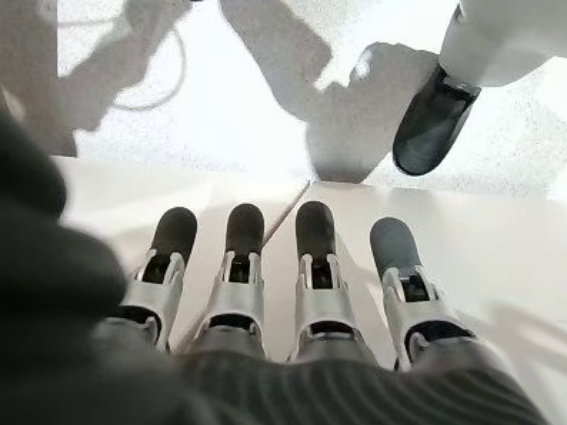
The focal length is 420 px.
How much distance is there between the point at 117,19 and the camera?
0.524m

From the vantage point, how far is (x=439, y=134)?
47.6 cm

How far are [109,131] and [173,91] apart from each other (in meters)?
0.104

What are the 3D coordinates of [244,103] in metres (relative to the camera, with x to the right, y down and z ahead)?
(-0.048, -0.133, 0.520)

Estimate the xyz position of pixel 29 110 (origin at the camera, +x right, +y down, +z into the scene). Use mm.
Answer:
(-350, -141, 560)

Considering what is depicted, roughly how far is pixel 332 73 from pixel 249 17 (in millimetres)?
119

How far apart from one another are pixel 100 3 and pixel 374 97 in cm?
36.0

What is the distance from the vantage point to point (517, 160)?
492mm

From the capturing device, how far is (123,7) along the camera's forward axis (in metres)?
0.521

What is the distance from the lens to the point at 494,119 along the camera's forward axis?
489 mm

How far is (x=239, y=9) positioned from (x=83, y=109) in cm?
24.0

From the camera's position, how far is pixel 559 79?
473mm

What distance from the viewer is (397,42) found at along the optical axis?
0.488m

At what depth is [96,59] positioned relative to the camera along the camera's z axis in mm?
535

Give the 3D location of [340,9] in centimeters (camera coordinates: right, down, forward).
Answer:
(6.3, -22.9, 49.1)

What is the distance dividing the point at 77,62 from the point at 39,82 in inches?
2.53

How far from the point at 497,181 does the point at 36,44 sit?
1.963 feet

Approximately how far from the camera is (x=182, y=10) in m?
0.513
